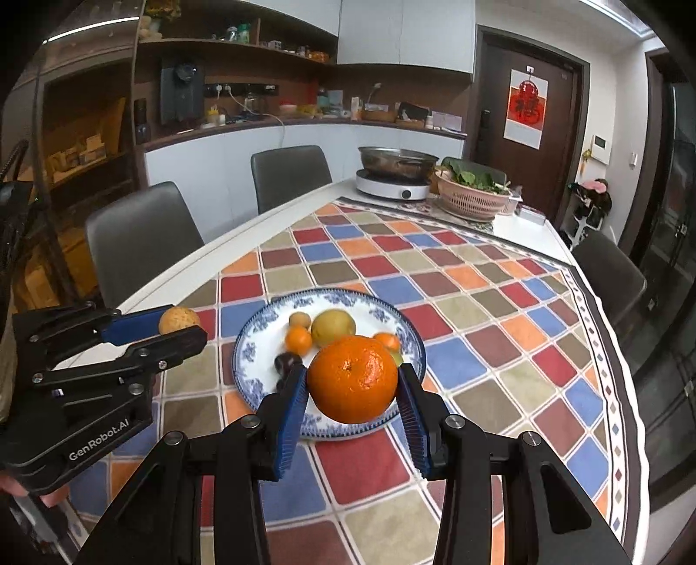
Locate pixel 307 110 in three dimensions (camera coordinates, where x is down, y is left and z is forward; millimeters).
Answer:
(-1480, 347, 1697)

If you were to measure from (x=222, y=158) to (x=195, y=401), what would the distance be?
1081 millimetres

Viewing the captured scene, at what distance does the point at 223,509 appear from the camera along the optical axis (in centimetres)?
4.3

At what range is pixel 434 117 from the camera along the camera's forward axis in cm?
166.5

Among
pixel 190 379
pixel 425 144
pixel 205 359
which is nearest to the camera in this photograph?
pixel 190 379

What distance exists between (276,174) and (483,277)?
2.550ft

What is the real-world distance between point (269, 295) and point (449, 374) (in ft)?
0.90

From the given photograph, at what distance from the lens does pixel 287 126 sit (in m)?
1.22

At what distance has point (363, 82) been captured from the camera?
1.70 m

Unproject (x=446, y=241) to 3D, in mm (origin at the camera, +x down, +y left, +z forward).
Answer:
(-132, -216, 579)

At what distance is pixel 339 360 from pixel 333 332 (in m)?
0.18

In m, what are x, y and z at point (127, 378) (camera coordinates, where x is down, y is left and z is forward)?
(0.033, 0.094, 0.080)

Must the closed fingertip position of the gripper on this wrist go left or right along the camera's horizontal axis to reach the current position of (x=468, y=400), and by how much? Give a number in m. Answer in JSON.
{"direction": "right", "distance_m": 0.128}

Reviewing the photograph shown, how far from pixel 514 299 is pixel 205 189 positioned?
3.720ft

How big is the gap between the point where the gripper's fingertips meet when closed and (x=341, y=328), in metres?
0.16

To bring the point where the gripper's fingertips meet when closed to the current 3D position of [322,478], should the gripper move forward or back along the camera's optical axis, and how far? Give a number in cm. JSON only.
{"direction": "forward", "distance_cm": 6.5}

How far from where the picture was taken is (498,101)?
1512mm

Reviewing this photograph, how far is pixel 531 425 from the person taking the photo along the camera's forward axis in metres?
0.23

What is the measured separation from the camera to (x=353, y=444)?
22.3 centimetres

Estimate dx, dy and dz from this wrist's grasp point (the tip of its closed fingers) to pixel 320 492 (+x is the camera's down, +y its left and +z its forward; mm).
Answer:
(127, 28, 55)

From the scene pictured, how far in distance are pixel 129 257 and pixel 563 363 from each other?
3.484ft

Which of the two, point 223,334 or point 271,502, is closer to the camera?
point 271,502

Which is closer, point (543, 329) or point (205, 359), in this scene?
point (205, 359)

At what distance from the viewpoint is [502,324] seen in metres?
0.37

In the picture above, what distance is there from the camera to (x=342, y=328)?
289 millimetres

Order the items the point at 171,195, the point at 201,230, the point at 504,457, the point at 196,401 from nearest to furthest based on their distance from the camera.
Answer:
the point at 504,457 → the point at 196,401 → the point at 171,195 → the point at 201,230

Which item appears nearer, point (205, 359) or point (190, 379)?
point (190, 379)
